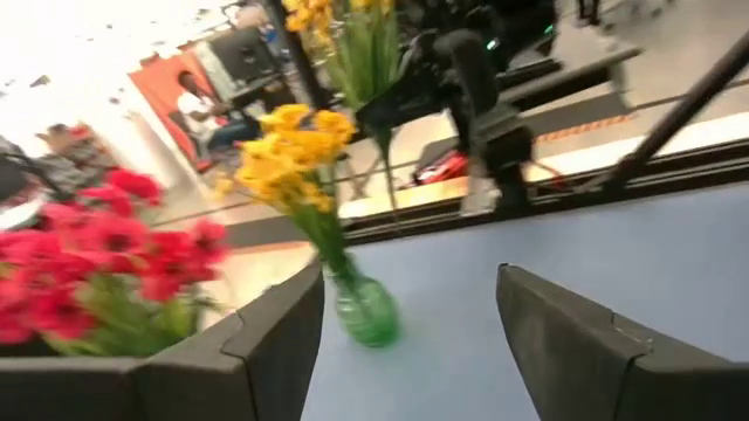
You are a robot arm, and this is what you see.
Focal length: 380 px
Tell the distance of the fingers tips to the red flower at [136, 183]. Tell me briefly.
Distance is 23.1cm.
